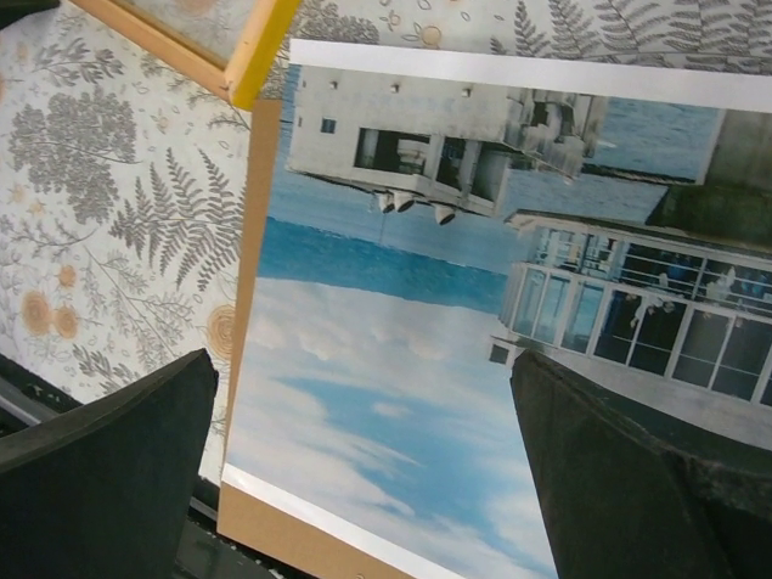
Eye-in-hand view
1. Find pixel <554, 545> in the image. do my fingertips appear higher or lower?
Higher.
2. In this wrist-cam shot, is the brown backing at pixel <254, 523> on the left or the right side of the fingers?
Left.
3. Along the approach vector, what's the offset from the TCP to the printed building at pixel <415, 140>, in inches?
Approximately 6.8 inches.
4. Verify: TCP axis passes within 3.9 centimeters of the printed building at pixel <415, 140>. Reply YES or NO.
NO.
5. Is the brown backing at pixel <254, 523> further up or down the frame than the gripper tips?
Down.
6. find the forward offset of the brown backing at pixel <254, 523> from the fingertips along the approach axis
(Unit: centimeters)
Approximately 3.2 centimeters.
